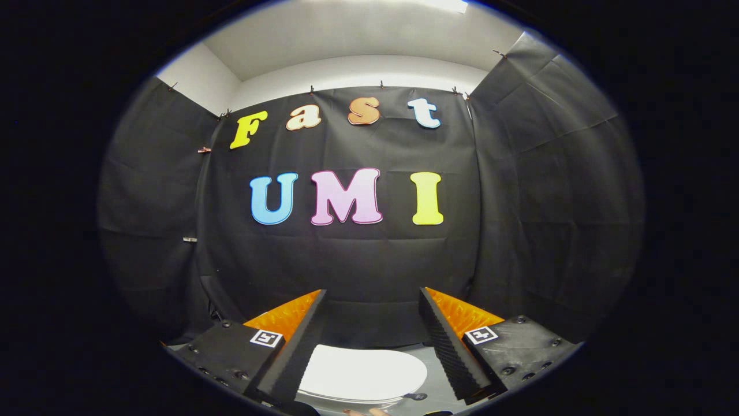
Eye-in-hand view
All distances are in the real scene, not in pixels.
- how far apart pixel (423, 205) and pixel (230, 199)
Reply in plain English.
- The estimated distance from pixel (230, 199) to pixel (423, 205) is 1.154 metres.
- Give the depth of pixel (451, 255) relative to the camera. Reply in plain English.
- The range from the camera to pixel (451, 255) is 0.946 metres.
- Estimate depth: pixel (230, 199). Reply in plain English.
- Pixel (230, 199) has a depth from the camera of 0.919 metres.
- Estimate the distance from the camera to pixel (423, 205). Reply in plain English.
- The camera's distance to pixel (423, 205) comes out to 0.973 metres.
